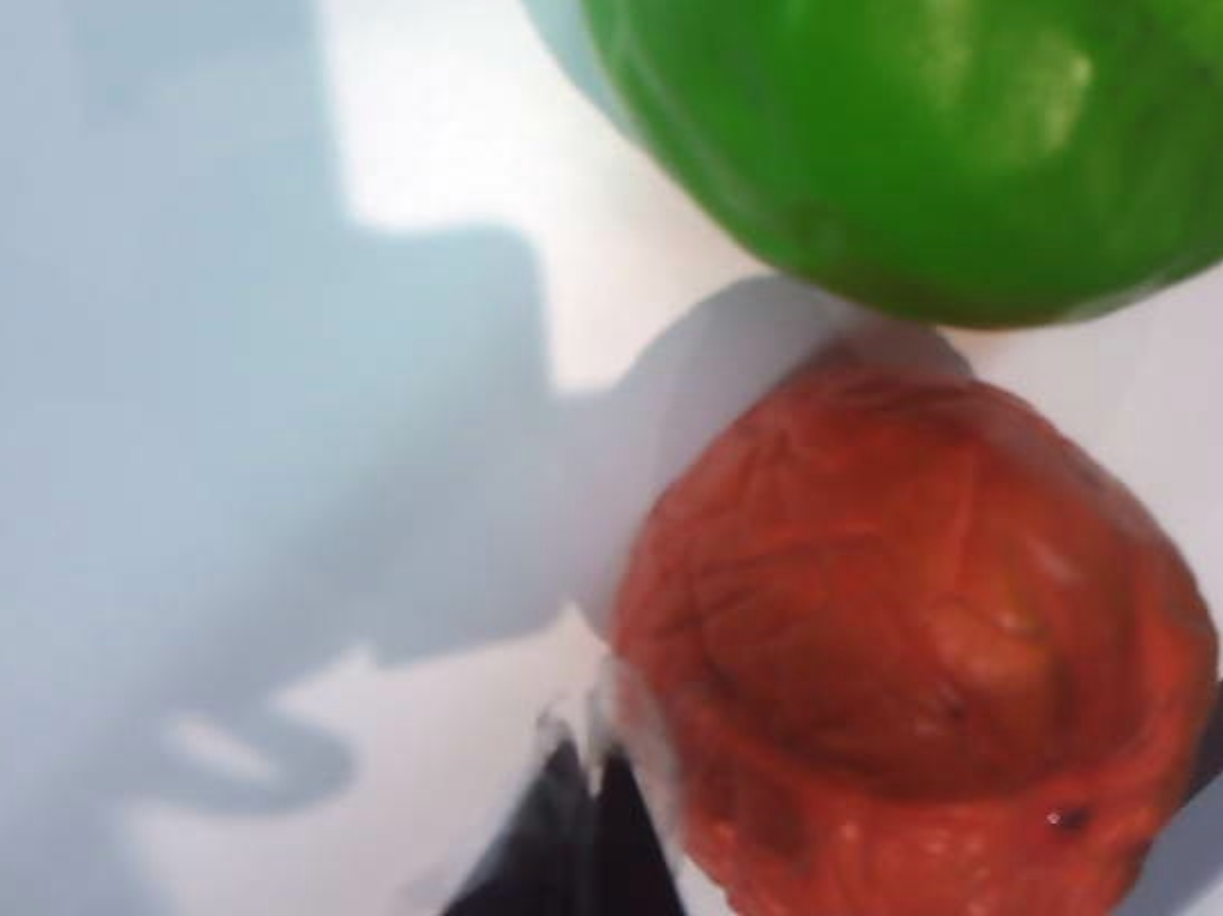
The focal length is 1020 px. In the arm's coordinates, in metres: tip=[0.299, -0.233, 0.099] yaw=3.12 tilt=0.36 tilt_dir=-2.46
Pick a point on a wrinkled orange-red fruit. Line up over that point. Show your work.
Wrinkled orange-red fruit: at (919, 644)
Going straight down, the gripper lands at: (509, 519)
Offset right in the image ≈ 0.036 m
Offset up in the image ≈ 0.009 m (measured in the arm's xy plane; from this camera angle, the point appears below the landing spot)
Image right, in the arm's axes = (cos(yaw), sin(yaw)) = (cos(3.12), sin(3.12)) = (-1.000, 0.022)
Image up, in the arm's axes = (-sin(yaw), cos(yaw)) = (-0.022, -1.000)
Move = offset right × image right + offset up × image up = 0.036 × (-1.000, 0.022) + 0.009 × (-0.022, -1.000) = (-0.036, -0.008) m
New position = tip + move = (0.299, -0.233) + (-0.036, -0.008) = (0.263, -0.241) m
Distance to move = √((-0.036)² + (-0.008)²) = 0.037 m
Lined up before the move (within 0.02 m)? 0.037 ≥ 0.02, so no
